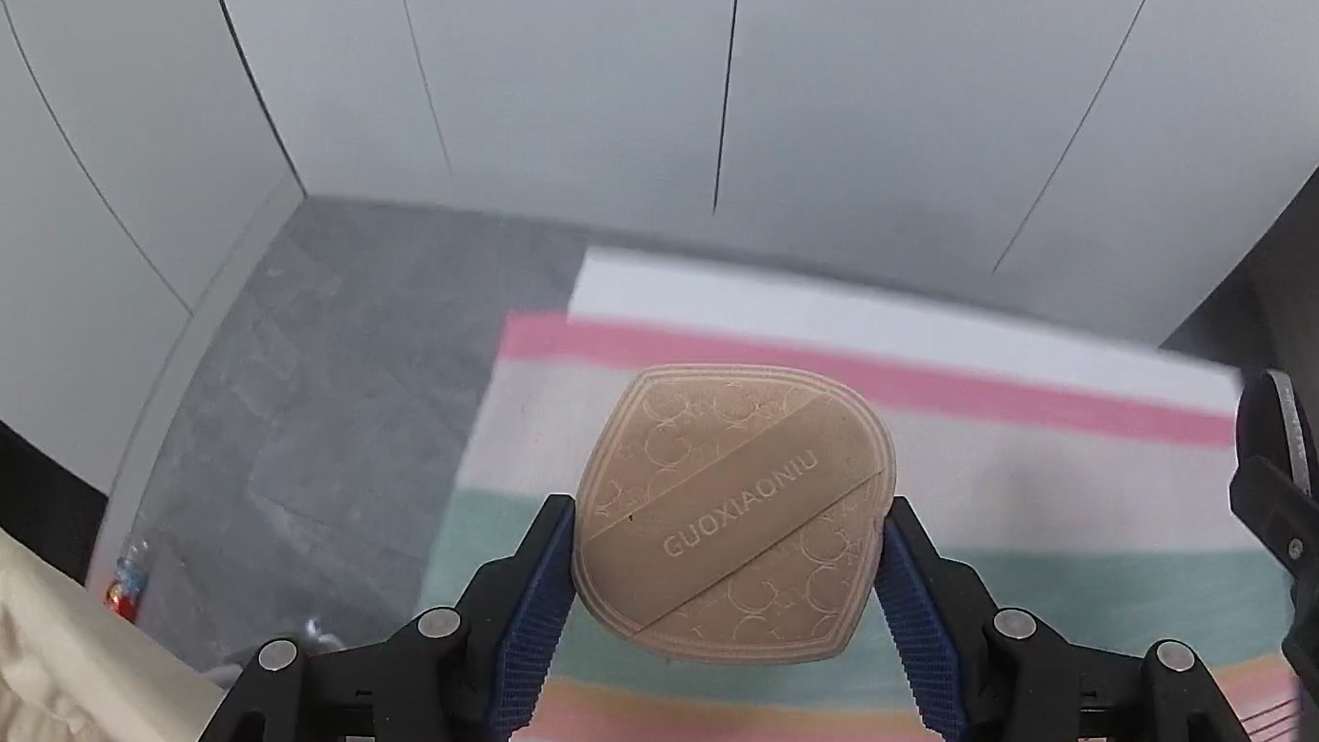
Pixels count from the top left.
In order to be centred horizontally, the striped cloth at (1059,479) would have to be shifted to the left.
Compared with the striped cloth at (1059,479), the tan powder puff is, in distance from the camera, closer.
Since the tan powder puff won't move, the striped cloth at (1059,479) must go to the left in the image to meet it.
